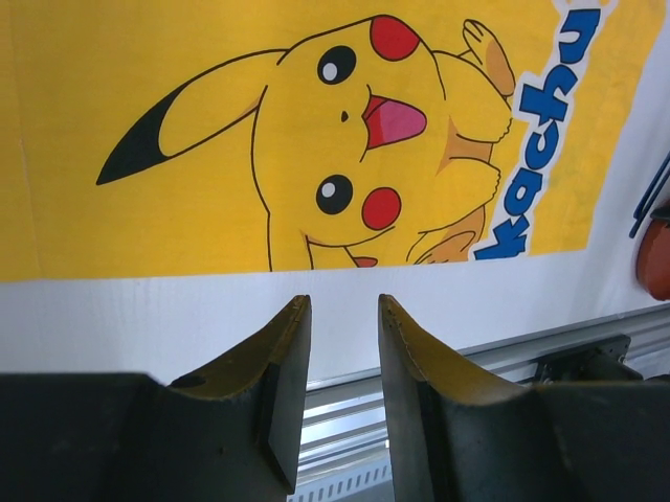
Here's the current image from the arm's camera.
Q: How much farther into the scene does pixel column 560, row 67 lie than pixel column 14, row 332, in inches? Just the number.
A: 4.7
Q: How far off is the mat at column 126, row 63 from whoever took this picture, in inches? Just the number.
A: 8.4
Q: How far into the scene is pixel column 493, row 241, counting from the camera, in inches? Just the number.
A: 15.6
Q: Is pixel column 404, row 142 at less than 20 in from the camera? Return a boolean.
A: True
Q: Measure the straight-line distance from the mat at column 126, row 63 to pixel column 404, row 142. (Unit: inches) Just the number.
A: 7.4
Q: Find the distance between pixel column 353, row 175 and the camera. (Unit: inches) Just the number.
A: 11.8
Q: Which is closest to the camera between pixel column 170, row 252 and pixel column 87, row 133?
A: pixel column 87, row 133
